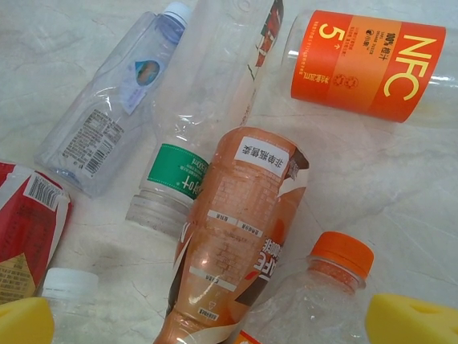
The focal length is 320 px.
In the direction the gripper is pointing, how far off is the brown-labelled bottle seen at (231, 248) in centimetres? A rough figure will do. 6cm.
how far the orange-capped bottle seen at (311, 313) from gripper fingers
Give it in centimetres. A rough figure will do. 7cm.
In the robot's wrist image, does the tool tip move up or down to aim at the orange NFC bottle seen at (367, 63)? Up.
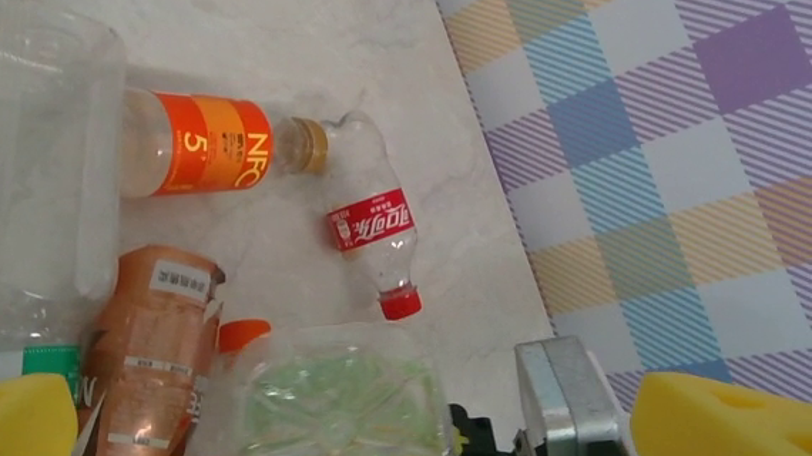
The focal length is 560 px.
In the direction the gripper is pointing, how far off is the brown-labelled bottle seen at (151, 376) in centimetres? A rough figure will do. 11cm.
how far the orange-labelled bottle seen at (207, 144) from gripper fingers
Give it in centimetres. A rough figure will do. 23cm.
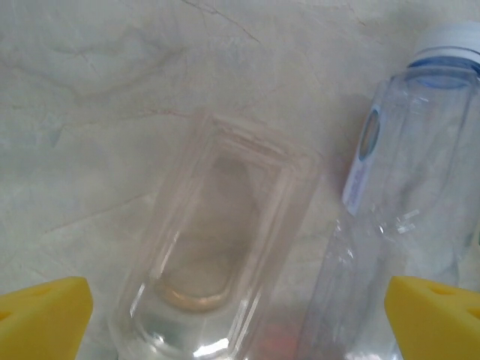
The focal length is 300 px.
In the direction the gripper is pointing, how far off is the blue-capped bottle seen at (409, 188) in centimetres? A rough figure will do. 8cm.
